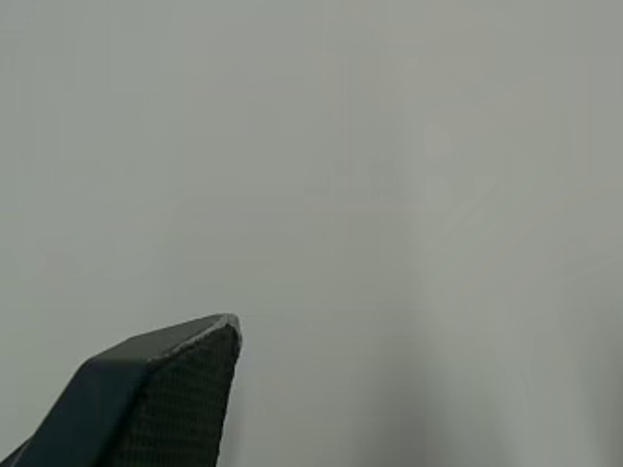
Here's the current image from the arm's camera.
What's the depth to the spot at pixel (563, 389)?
125mm.

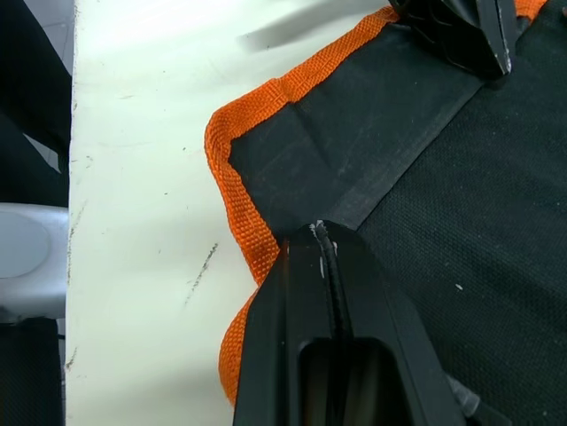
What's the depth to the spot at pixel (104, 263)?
98mm.

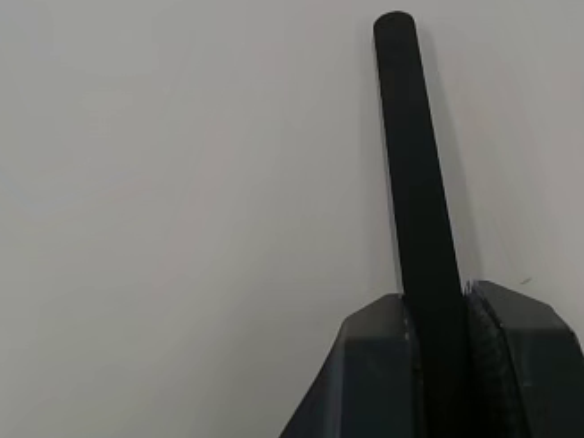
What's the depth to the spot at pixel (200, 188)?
119mm.

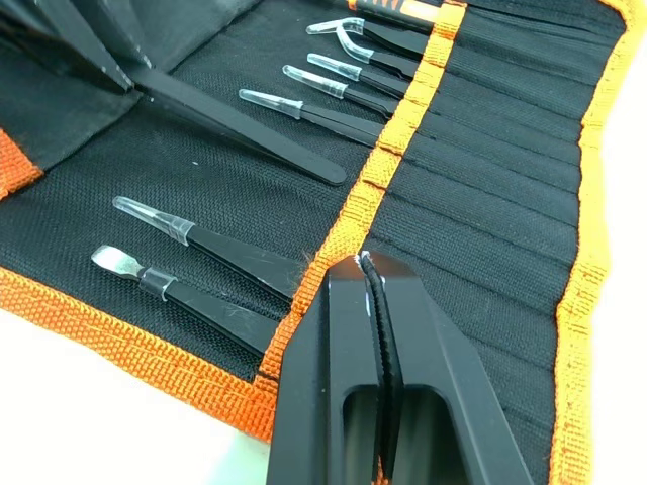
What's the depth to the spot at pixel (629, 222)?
116mm.

